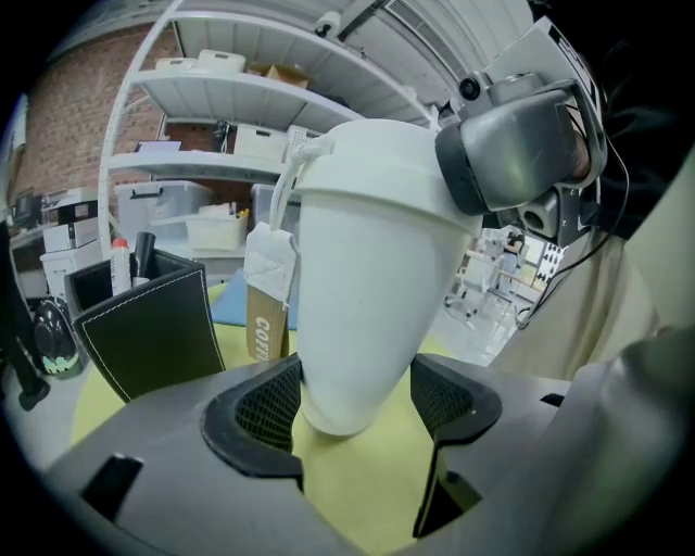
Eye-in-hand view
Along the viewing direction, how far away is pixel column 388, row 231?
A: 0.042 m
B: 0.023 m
A
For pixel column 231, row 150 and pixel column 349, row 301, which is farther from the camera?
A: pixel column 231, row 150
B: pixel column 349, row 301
A
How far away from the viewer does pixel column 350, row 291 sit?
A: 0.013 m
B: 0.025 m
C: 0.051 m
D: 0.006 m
C
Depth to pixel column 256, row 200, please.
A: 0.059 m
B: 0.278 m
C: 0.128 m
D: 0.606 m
D
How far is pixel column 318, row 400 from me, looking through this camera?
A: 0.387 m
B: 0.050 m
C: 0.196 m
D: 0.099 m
D
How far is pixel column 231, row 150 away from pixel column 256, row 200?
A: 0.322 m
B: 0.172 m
A
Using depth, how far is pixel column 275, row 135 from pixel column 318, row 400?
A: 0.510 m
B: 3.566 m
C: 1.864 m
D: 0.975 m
D
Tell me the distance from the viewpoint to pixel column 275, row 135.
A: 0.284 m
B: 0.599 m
B
